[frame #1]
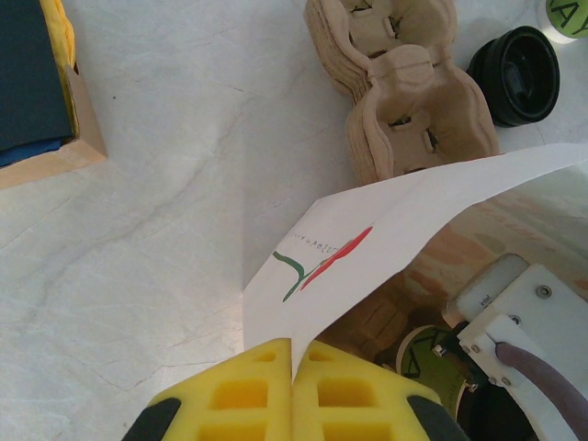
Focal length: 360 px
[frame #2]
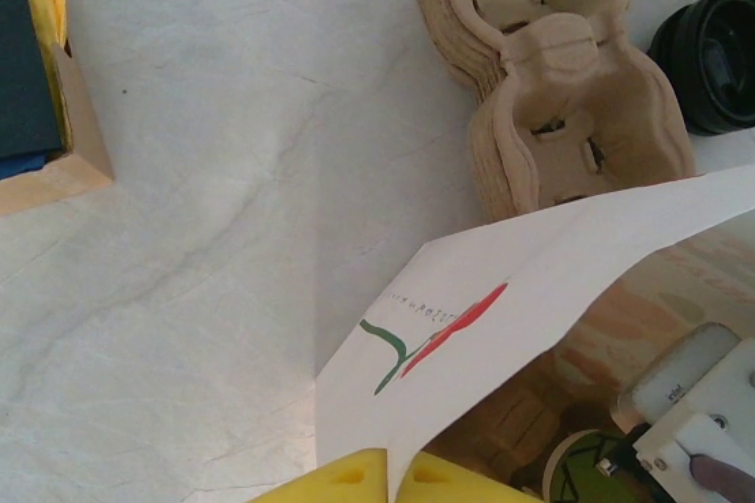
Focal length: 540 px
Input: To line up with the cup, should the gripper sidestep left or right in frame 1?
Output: Right.
